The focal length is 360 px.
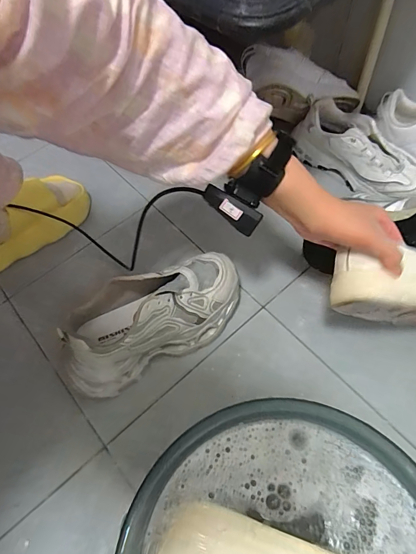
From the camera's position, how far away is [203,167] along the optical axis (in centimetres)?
35.0

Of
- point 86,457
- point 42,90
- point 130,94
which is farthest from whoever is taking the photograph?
point 86,457

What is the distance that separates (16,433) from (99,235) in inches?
13.20

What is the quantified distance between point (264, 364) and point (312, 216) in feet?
0.789

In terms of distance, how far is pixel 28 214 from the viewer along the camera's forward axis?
1.948 ft

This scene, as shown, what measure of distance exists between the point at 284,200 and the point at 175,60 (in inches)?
6.65

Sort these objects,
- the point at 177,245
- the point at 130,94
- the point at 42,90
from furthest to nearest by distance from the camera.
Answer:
the point at 177,245 → the point at 130,94 → the point at 42,90

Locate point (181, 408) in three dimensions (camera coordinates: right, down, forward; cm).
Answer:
(-3.7, 18.4, 49.8)

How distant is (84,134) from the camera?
0.335m

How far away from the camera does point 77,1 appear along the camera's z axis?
23.2 centimetres

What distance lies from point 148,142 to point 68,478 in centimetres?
43.1

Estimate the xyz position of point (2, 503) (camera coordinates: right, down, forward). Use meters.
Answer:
(-0.262, 0.288, 0.453)

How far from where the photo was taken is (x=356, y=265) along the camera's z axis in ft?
1.316

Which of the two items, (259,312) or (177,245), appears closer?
(259,312)

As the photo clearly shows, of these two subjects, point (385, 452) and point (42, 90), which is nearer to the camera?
point (42, 90)

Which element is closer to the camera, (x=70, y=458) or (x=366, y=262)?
(x=366, y=262)

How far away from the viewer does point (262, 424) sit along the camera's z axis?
389 millimetres

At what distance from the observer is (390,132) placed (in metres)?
0.667

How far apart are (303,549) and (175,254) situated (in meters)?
0.457

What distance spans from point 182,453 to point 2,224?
465mm

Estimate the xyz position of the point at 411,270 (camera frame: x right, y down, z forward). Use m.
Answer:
(0.237, -0.007, 0.415)

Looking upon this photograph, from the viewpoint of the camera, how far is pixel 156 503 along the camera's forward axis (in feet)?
1.178

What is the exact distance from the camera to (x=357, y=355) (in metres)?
0.523
